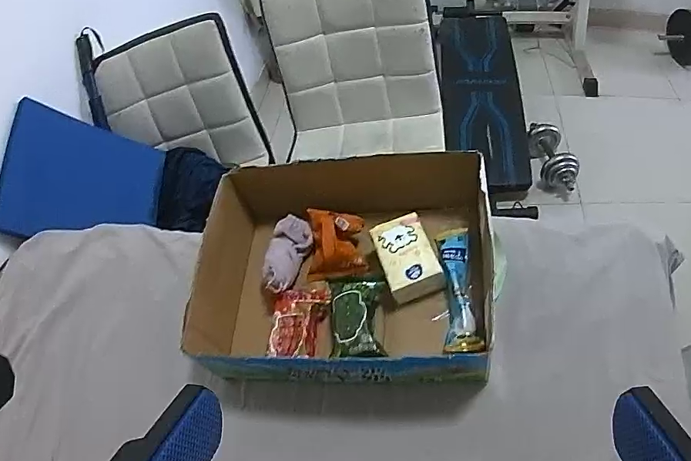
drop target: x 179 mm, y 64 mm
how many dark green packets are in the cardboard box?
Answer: just one
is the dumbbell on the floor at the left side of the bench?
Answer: No, the dumbbell is to the right of the black and blue bench.
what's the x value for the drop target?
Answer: 179 mm
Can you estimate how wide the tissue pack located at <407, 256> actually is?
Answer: roughly 0.063m
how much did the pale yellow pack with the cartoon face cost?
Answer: Can't tell, no price can be made out in the photo.
